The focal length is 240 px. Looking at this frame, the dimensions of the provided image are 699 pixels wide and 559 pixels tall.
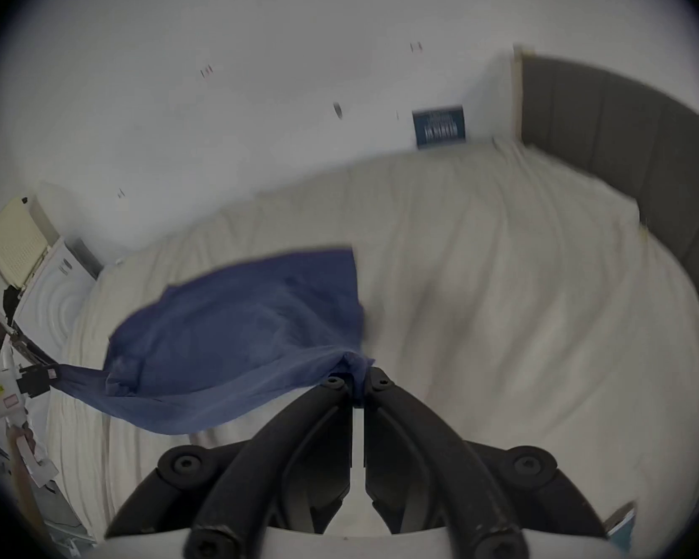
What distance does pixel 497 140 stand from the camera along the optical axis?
454 mm

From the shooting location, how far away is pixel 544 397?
0.542ft

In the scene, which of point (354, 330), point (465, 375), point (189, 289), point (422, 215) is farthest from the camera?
point (189, 289)

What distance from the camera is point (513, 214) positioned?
0.31 m

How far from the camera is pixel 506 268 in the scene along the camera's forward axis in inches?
10.37

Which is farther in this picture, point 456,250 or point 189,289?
point 189,289

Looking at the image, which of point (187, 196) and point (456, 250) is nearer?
point (456, 250)

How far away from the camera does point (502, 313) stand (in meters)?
0.23

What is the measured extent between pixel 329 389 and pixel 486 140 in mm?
752

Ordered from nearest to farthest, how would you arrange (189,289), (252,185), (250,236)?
(189,289) < (250,236) < (252,185)

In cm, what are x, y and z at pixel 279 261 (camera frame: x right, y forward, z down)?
(-12.0, 39.5, -3.1)

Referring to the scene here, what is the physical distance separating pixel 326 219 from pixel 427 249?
0.687ft

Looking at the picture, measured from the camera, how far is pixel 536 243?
265 mm

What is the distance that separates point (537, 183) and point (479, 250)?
221 millimetres

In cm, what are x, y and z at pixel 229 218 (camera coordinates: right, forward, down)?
(-32.3, 57.5, -16.0)

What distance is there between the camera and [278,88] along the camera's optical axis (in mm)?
453

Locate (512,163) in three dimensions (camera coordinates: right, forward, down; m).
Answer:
(0.350, 0.391, -0.245)

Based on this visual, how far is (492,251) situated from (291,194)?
1.547ft

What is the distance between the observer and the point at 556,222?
10.53 inches

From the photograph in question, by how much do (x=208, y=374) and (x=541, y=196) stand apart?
0.60m

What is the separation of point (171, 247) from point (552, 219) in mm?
922

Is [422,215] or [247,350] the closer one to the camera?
[247,350]

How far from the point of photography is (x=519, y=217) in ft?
0.99
